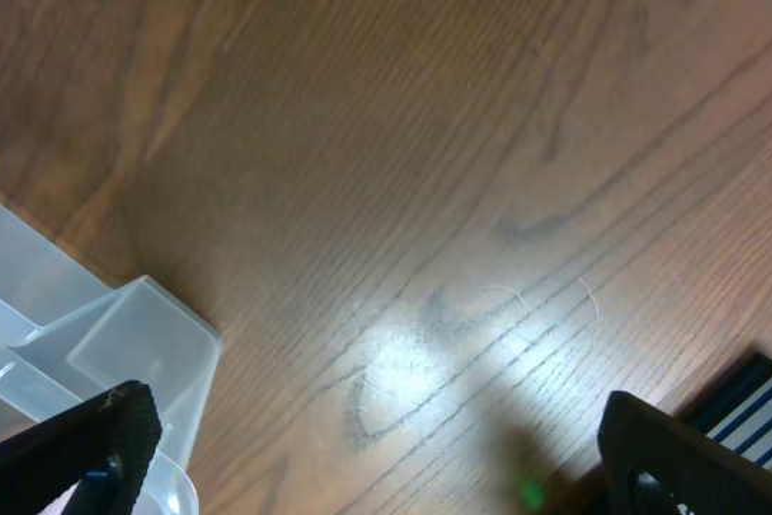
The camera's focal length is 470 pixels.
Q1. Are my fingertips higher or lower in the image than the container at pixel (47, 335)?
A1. lower

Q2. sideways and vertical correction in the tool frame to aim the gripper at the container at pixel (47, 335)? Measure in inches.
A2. left 7.9 inches / down 3.6 inches

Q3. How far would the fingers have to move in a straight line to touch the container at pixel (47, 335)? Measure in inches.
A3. 10.8 inches

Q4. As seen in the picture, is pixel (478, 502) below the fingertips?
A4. yes

